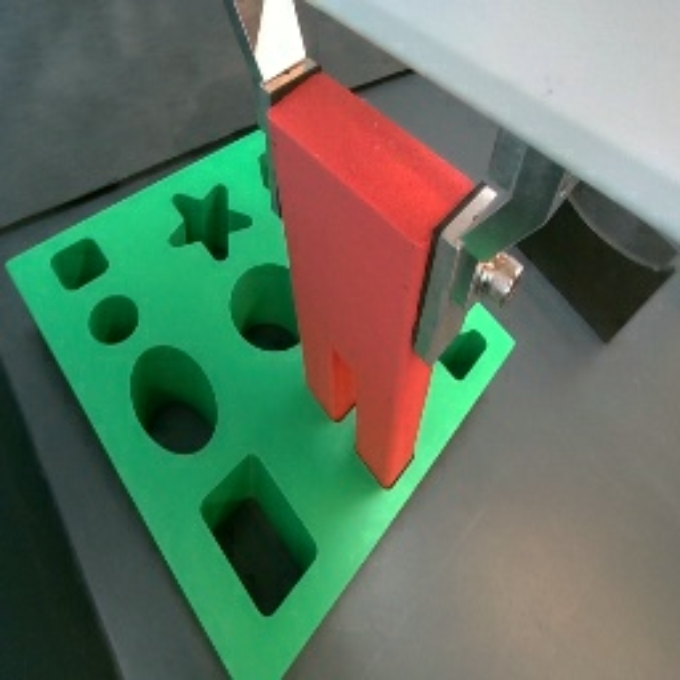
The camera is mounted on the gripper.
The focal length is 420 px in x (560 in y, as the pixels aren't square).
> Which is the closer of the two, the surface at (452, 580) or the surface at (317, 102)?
the surface at (317, 102)
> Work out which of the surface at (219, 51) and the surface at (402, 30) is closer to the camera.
the surface at (402, 30)
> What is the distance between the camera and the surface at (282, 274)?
28.4 centimetres
